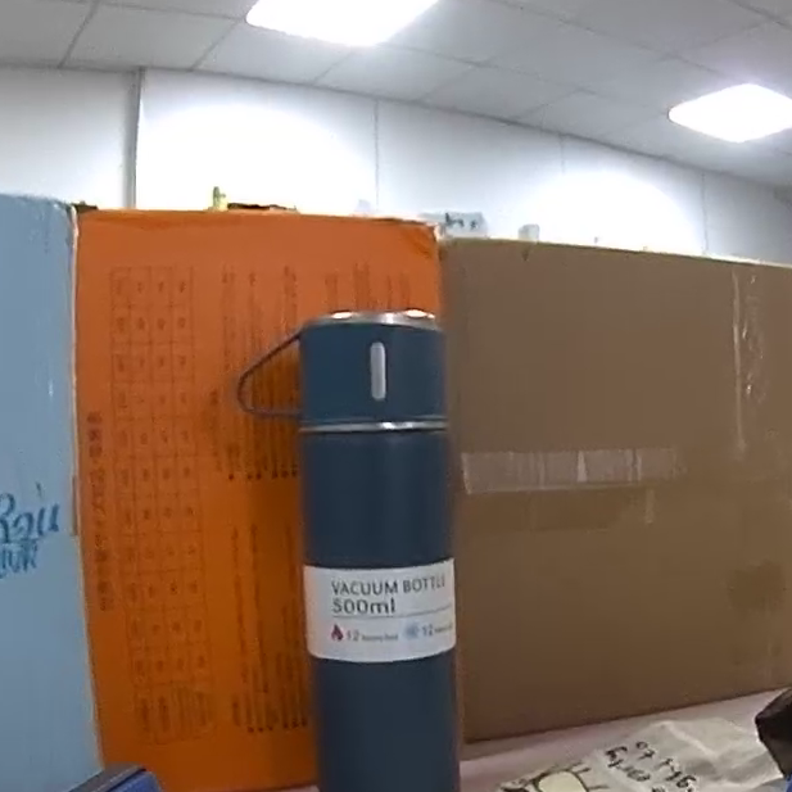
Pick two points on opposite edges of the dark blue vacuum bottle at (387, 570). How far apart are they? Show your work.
True size ≈ 6.3 cm
Edge pixels: (303, 575), (451, 567)
Size in pixels = √((451 − 303)² + (575 − 567)²) = 148 px
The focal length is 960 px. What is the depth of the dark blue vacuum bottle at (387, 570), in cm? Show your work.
Distance = focal length × true size / size in pixels = 960 × 6.3 / 148 = 40.9 cm
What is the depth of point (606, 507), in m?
0.538
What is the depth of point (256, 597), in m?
0.449
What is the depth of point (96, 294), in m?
0.405
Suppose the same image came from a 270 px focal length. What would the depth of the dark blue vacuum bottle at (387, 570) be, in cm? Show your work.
Distance = focal length × true size / size in pixels = 270 × 6.3 / 148 = 11.5 cm
